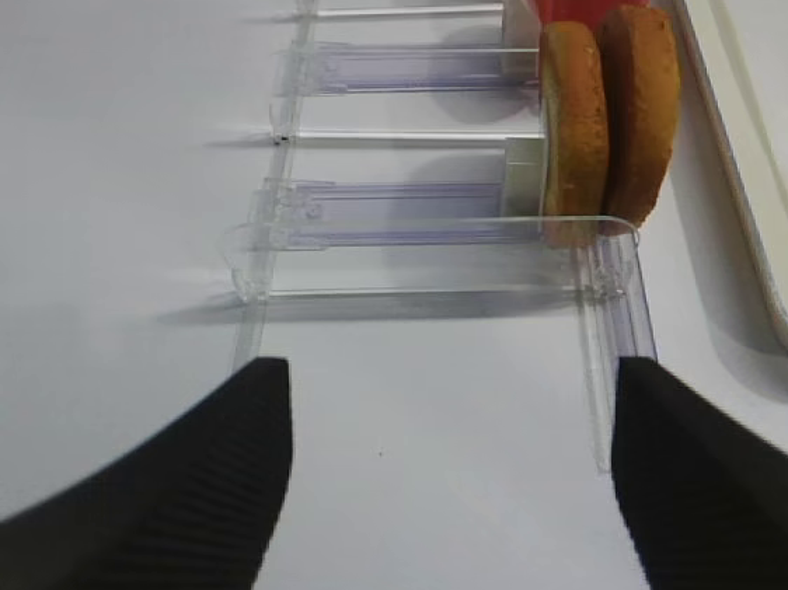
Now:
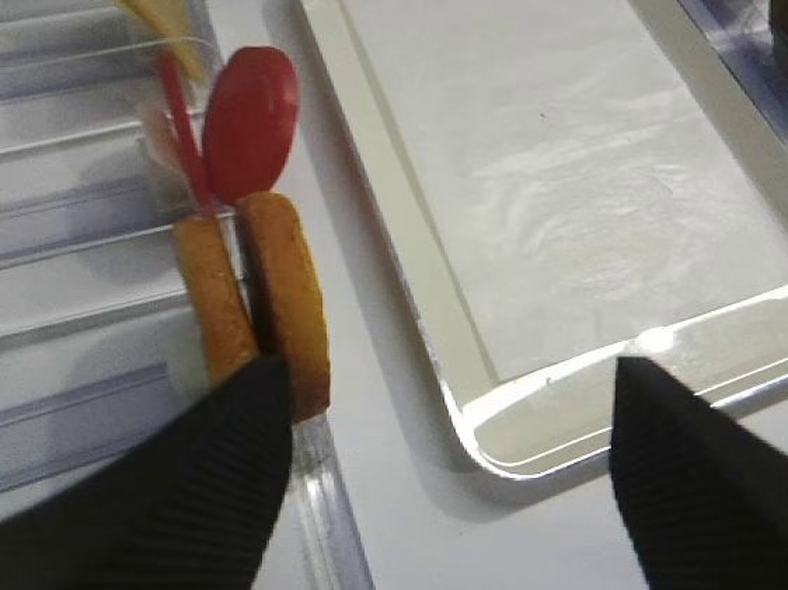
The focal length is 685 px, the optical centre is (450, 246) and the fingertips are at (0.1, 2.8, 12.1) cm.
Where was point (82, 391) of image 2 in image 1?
[418, 190]
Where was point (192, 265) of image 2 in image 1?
[564, 41]
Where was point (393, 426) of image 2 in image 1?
[693, 289]
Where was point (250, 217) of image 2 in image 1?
[621, 14]
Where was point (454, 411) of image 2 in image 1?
[770, 281]
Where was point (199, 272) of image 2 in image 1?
[572, 42]
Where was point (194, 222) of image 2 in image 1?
[567, 18]
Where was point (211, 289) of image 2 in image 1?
[579, 59]
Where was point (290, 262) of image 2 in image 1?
[658, 46]
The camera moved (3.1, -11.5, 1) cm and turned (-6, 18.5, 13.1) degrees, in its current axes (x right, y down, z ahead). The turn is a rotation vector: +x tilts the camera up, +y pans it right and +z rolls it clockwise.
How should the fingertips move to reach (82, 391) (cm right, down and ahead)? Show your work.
Same point in image 1: (418, 190)
Lens distortion: small
Without the rotation = (418, 190) rotated by (6, -18.5, -13.1) degrees = (162, 146)
Disparity in y = 146 - 391 = -245 px
Pixels from centre = 146 - 246 = -100 px
Depth = (focal length * move down - pixels from centre * move ahead) / disparity = (685 * (-11.5) - (-100) * 1) / (-245) = (-7877.5 - (-100)) / (-245) = -7777.5 / (-245) = 31.7 cm
Right of the camera: about -16.8 cm
Down from the camera: about 6.7 cm
Offset = (right, down, depth) - fingertips = (-16.8, 6.7, 31.7) - (0.1, 2.8, 12.1) = (-16.9, 3.9, 19.6) cm
Is that point where the fingertips would close? no
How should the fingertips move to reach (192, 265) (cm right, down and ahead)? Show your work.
Same point in image 1: (564, 41)
Lens distortion: small
Without the rotation = (564, 41) rotated by (6, -18.5, -13.1) degrees = (282, -38)
Disparity in y = -38 - 265 = -303 px
Pixels from centre = -38 - 246 = -284 px
Depth = (focal length * move down - pixels from centre * move ahead) / disparity = (685 * (-11.5) - (-284) * 1) / (-303) = (-7877.5 - (-284)) / (-303) = -7593.5 / (-303) = 25.1 cm
Right of the camera = (x - centre x) * depth / focal length = (192 - 450) * 25.1 / 685 = -9.5 cm
Down from the camera = (y - centre y) * depth / focal length = (265 - 246) * 25.1 / 685 = 0.7 cm
Offset = (right, down, depth) - fingertips = (-9.5, 0.7, 25.1) - (0.1, 2.8, 12.1) = (-9.6, -2.1, 13.0) cm
Is that point where the fingertips would close? no
